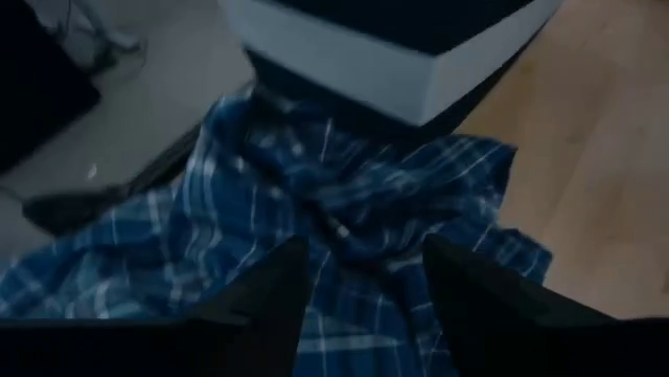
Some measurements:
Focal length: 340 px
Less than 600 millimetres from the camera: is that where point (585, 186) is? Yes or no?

Yes

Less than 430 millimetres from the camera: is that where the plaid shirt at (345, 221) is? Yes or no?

Yes

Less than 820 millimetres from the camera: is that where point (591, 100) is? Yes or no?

Yes

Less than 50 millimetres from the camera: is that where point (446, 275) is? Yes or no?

No

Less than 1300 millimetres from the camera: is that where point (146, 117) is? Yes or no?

No

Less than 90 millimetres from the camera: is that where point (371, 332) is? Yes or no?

No

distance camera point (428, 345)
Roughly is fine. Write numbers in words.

One hundred ninety millimetres

